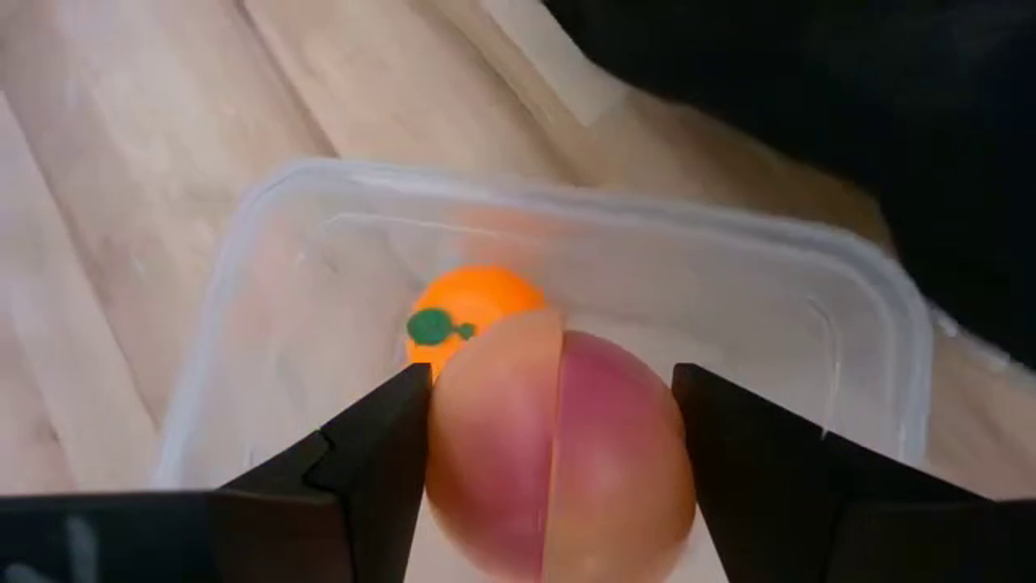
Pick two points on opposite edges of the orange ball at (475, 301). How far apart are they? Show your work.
Real size ≈ 4.4 cm
Endpoints: (407, 347), (517, 275)
Size in pixels = √((517 - 407)² + (347 - 275)²) = 131 px
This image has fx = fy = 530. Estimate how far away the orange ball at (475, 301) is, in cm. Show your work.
Distance from the camera = focal length · real size / size in pixels = 530 · 4.4 / 131 = 17.8 cm
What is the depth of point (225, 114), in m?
0.26
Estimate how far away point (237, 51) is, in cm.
26.6
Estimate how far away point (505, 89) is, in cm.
23.5
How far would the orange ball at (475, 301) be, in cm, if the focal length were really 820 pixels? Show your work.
Distance from the camera = focal length · real size / size in pixels = 820 · 4.4 / 131 = 27.5 cm
